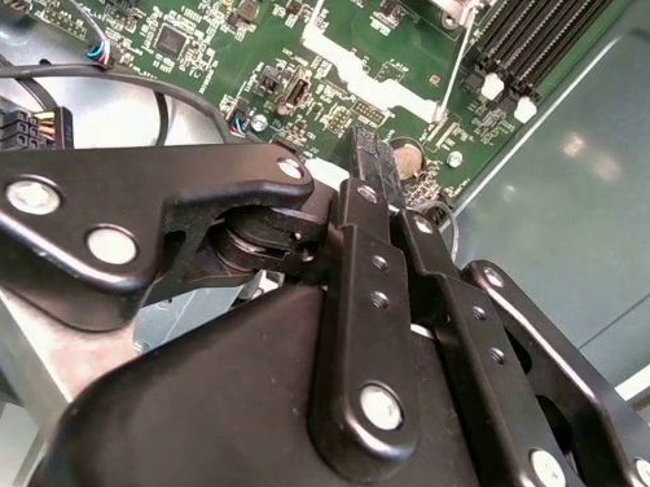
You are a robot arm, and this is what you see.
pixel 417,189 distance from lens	28 cm
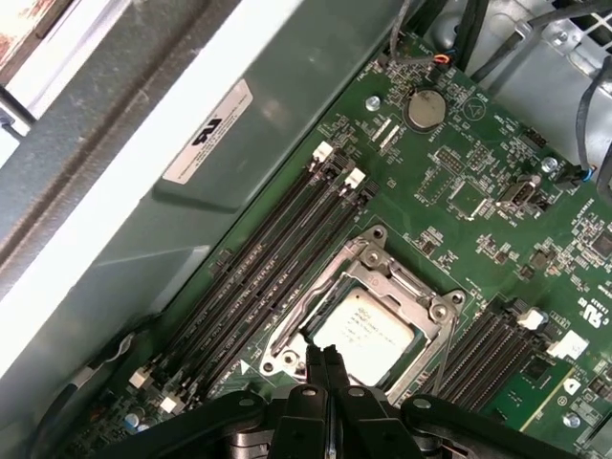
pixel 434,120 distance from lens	20 cm
